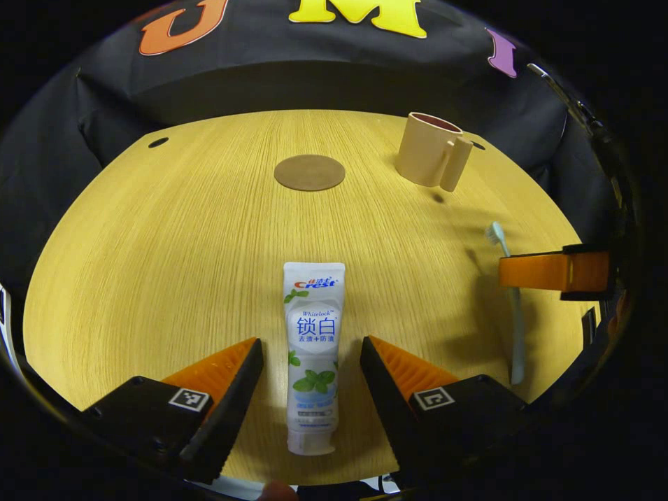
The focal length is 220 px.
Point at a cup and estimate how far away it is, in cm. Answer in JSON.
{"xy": [429, 150], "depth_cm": 20.2}
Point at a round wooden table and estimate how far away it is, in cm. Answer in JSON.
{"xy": [163, 263], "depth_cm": 16.4}
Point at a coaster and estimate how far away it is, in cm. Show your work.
Pixel: (309, 172)
Endpoints: (273, 172), (345, 172)
Size in the image = 345 - 273 = 72 px
Actual size ≈ 8.4 cm
Distance = focal length * actual size / size in the image = 220 * 8.4 / 72 = 25.7 cm
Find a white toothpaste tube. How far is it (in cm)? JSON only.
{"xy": [313, 347], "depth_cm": 11.5}
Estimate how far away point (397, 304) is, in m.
0.15
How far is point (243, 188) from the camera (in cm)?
22.6
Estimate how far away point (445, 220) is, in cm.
20.7
